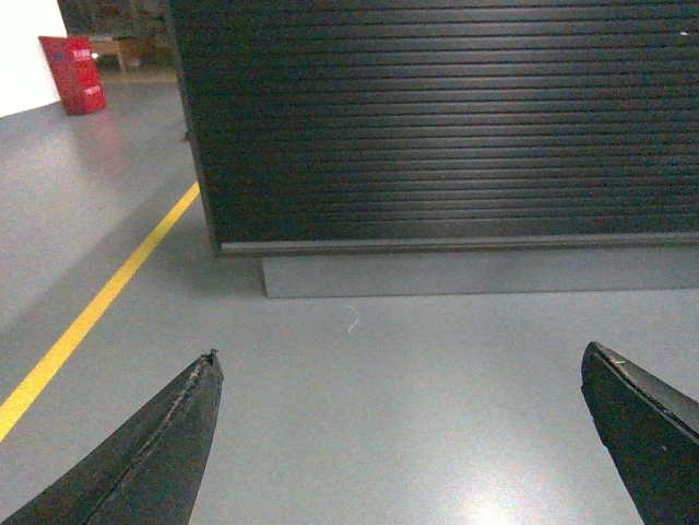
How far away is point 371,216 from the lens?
94.3cm

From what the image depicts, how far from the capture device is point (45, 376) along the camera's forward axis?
0.960 meters

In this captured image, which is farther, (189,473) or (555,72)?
(555,72)

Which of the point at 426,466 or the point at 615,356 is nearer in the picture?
the point at 615,356

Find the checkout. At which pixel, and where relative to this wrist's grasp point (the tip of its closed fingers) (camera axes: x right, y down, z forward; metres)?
[437, 121], offset (0.143, -0.314, 0.743)

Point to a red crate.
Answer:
(75, 73)

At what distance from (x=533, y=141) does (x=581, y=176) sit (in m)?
0.153

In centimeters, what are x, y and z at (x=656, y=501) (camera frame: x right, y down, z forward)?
(5.4, 4.1, 7.8)

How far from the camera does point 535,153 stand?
0.877 meters

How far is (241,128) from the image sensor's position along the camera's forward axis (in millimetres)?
855

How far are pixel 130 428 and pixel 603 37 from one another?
3.161ft

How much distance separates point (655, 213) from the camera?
1023 mm

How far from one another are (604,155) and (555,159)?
0.101 metres

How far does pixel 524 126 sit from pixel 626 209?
0.321 meters

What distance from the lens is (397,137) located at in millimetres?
858

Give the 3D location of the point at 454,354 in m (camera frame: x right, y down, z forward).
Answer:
(0.197, 0.167, 0.901)

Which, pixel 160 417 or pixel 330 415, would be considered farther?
pixel 330 415

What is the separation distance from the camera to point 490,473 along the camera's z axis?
687 mm

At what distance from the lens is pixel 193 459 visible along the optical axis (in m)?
0.086
